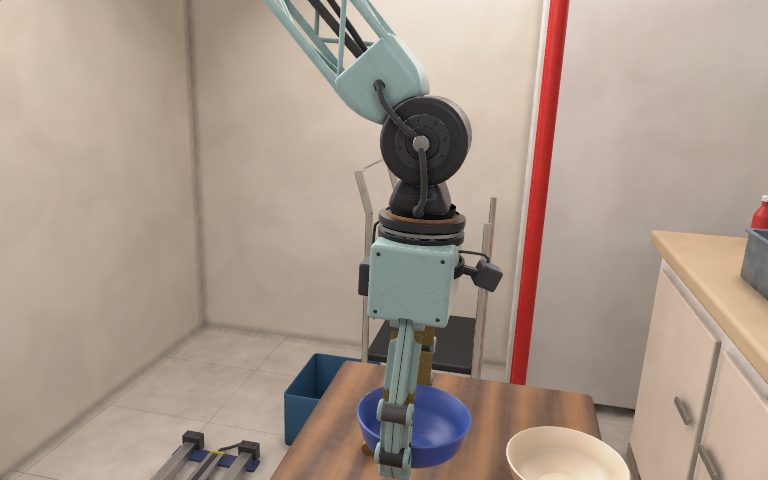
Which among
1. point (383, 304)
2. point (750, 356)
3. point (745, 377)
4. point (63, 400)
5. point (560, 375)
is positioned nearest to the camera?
point (383, 304)

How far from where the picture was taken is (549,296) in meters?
2.425

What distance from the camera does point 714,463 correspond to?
1354 mm

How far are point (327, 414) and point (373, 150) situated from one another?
191.5cm

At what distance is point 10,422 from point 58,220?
720 mm

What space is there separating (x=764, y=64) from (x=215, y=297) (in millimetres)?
2712

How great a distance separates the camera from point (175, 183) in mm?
2848

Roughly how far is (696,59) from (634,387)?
1.325 metres

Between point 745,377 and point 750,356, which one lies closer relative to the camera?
point 750,356

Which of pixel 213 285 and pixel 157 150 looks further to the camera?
pixel 213 285

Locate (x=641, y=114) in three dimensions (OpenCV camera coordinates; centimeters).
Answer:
(96.6, -47.1, 217.1)

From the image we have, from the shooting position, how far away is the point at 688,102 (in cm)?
212.6

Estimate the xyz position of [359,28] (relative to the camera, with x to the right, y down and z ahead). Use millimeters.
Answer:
(-112, -969, 2651)

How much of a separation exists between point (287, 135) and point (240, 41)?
1.626 feet

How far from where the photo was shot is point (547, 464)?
0.883m

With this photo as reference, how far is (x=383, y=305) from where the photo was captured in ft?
1.859

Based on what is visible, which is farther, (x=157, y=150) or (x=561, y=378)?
(x=157, y=150)

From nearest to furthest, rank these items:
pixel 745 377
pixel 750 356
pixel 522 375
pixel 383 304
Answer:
pixel 383 304 < pixel 750 356 < pixel 745 377 < pixel 522 375

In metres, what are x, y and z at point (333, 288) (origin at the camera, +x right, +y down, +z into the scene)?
(-0.263, 0.253, 3.016)

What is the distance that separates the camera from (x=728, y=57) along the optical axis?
206.1 centimetres

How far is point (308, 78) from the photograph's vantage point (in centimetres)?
276.3

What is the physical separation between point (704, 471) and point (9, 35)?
2.366m

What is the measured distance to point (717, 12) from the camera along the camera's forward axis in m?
2.034
